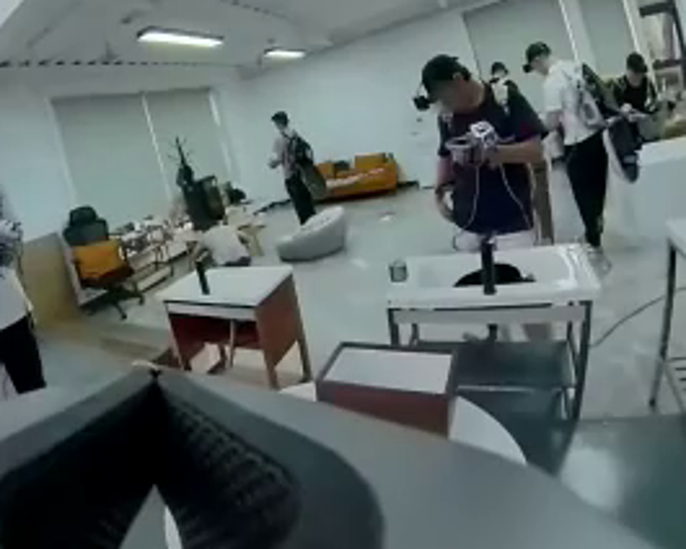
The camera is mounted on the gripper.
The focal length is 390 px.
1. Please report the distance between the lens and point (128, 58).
12.9 feet
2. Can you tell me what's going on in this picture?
Several people, some wearing dark caps and backpacks, are standing around a bright room with small tables, chairs and an orange sofa.
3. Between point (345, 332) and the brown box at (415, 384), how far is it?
7.9 feet
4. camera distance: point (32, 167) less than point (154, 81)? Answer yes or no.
yes
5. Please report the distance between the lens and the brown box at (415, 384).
2.1 feet
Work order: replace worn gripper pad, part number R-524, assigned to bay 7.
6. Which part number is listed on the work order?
The part number listed is R-524.
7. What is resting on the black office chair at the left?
An orange cushion
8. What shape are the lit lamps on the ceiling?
Long and rectangular
